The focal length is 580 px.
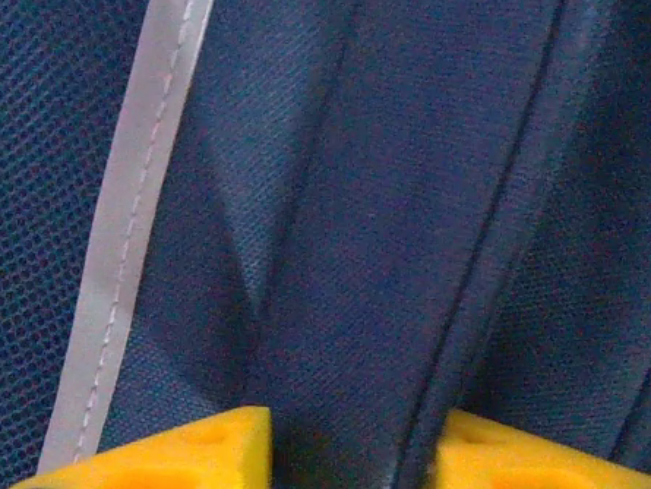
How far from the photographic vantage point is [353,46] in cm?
8.9

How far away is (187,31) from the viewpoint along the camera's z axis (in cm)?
9.5

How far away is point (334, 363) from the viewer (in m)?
0.083

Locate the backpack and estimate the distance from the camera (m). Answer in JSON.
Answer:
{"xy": [0, 88], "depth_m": 0.097}

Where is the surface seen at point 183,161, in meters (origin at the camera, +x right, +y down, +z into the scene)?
(-0.024, -0.014, 0.098)

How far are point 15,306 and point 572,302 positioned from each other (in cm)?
9.7

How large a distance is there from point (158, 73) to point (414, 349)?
0.202ft

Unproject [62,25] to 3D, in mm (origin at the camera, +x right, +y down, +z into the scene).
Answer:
(-44, -37, 95)

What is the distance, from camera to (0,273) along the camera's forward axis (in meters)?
0.101

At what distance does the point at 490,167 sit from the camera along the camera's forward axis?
0.069 meters

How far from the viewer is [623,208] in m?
0.096

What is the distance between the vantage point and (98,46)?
0.313ft

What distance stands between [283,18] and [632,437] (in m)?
0.092

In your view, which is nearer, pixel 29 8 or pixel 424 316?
pixel 424 316

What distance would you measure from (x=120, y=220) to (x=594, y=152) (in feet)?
0.270

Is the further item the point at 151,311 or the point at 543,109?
the point at 151,311

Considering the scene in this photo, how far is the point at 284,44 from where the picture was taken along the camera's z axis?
0.094 metres
